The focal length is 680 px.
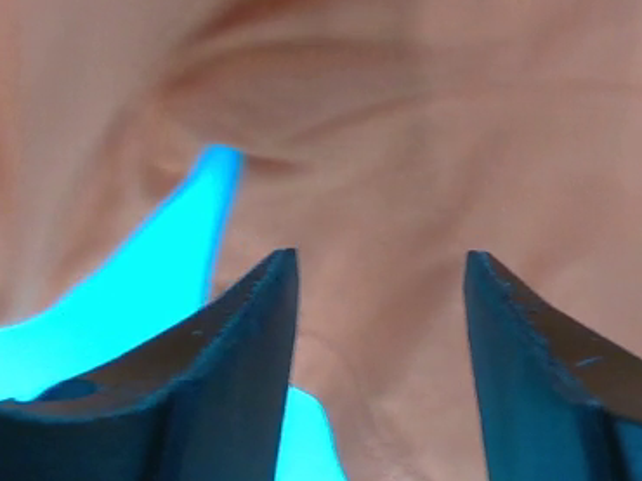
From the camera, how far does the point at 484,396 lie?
0.412ft

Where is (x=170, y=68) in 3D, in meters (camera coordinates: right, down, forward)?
(-0.044, -0.050, 0.196)

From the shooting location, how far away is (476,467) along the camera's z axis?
0.780 ft

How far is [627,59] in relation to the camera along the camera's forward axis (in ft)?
0.59

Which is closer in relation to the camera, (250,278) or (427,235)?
(250,278)

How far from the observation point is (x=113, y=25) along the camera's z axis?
193 millimetres

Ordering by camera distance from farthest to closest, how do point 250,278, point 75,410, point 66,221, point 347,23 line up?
point 66,221, point 347,23, point 250,278, point 75,410

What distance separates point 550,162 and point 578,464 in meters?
0.14

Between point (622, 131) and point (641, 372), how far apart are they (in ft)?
0.42

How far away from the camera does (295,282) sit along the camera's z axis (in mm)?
150

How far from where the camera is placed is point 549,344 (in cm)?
8.9

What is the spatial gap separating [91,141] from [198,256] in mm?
48

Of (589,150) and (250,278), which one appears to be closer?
(250,278)

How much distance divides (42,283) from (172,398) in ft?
0.58

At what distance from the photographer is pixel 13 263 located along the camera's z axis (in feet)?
0.76

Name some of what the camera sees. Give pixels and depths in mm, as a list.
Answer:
- shirt (516, 28): 179 mm

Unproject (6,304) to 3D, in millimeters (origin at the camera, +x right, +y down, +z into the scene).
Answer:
(-106, 21, 238)

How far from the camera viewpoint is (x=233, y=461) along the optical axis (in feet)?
0.31
